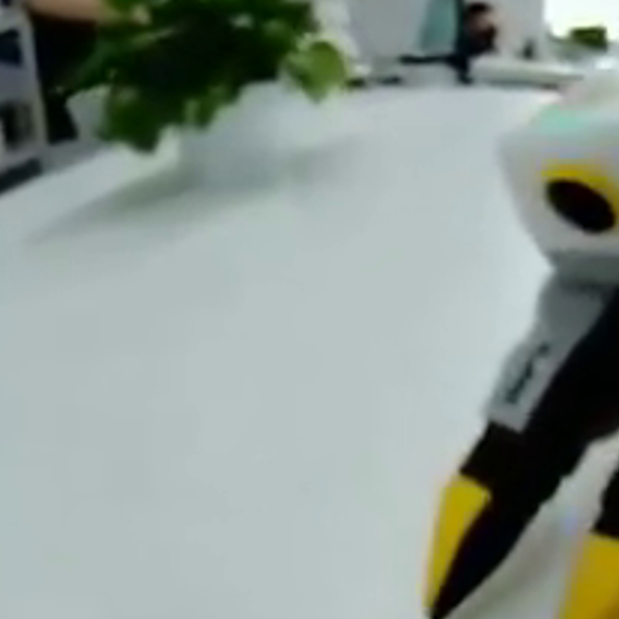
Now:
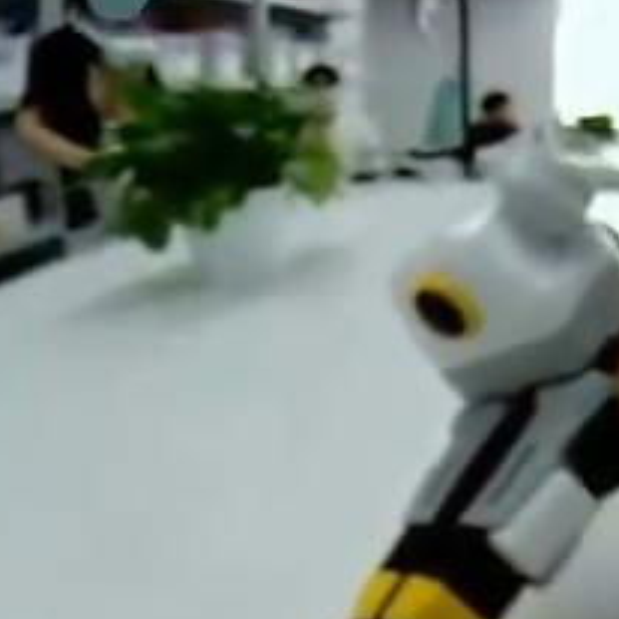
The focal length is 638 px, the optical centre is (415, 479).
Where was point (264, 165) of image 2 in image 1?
[262, 58]
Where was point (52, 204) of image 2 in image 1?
[29, 127]
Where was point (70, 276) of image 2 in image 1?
[54, 189]
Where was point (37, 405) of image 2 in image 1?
[24, 320]
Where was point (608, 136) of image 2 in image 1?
[602, 47]
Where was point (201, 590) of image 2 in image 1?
[232, 513]
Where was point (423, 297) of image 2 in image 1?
moved
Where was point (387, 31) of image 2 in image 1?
out of view
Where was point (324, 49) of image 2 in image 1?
out of view
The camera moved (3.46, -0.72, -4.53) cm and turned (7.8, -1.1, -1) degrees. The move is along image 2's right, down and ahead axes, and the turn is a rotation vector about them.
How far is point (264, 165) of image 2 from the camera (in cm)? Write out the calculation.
Same point in image 1: (262, 58)
Lens distortion: too large to triangulate
Depth by eye ≈ 70.2 cm
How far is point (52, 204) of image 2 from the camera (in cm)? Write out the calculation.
Same point in image 1: (29, 127)
Lens distortion: too large to triangulate
Depth by eye ≈ 231.3 cm
